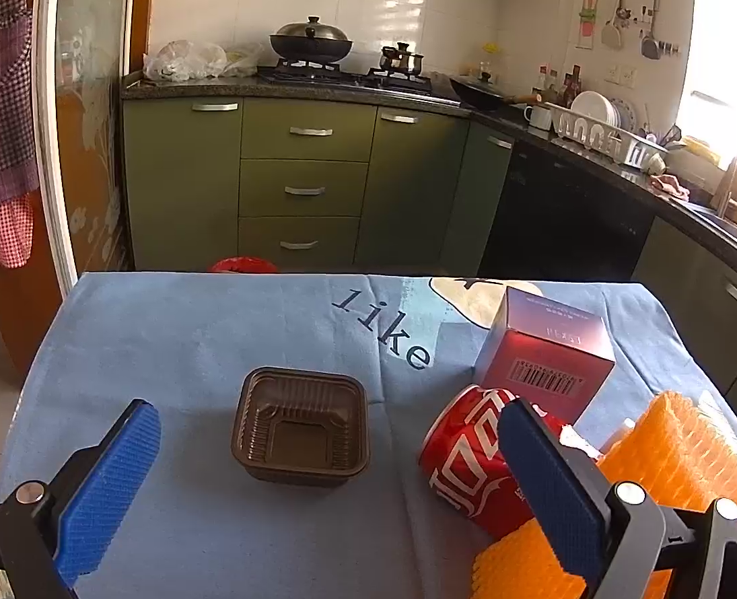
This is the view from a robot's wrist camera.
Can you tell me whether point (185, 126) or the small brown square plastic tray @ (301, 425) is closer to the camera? the small brown square plastic tray @ (301, 425)
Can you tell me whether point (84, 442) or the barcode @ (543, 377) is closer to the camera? point (84, 442)
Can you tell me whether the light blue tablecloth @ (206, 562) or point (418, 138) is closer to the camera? the light blue tablecloth @ (206, 562)
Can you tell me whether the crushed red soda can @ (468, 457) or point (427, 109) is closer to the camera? the crushed red soda can @ (468, 457)
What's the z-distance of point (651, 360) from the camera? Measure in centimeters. 36.5 cm
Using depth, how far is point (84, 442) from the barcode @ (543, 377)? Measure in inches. 10.9 in
